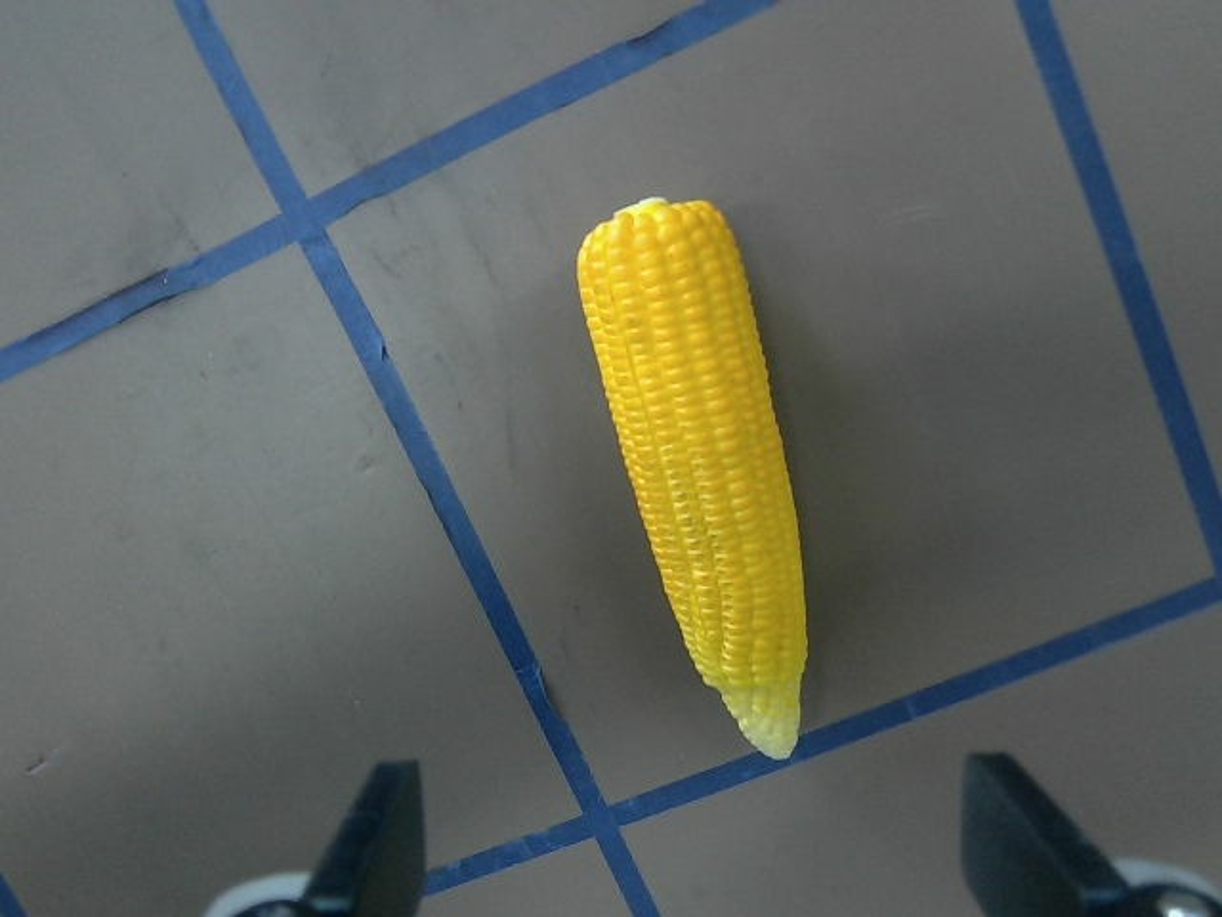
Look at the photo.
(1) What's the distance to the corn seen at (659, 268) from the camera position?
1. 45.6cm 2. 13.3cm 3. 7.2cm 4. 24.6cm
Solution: 4. 24.6cm
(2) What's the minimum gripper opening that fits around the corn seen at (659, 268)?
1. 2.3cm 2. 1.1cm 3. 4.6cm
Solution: 3. 4.6cm
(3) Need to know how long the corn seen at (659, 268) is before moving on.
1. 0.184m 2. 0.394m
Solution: 1. 0.184m
